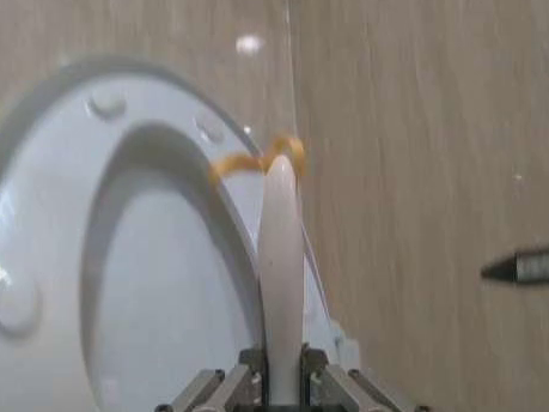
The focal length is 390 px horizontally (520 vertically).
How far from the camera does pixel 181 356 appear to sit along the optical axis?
0.439m

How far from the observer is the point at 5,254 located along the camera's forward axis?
31.6cm

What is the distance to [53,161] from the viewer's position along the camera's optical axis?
15.49 inches

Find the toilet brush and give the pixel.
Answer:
(281, 294)

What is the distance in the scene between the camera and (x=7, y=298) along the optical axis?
29.8 cm

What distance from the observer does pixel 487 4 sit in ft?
2.180

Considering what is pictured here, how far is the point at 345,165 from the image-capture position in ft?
2.937

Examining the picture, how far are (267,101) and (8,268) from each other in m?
0.752

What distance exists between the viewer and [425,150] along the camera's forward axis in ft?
2.390

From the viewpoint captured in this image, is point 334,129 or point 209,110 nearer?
point 209,110

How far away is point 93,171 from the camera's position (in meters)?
0.411

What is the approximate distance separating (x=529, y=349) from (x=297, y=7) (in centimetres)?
86.7

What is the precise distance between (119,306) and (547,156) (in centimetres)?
59.6

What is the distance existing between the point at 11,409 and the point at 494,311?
2.034 feet

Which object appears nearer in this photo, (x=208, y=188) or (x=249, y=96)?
(x=208, y=188)

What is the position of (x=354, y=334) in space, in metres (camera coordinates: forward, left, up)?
(0.809, -0.166, -0.203)

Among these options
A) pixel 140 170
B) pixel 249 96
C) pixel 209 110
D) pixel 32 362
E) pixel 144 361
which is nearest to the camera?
pixel 32 362

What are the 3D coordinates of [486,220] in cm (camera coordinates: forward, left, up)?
(62.1, -33.5, -1.8)
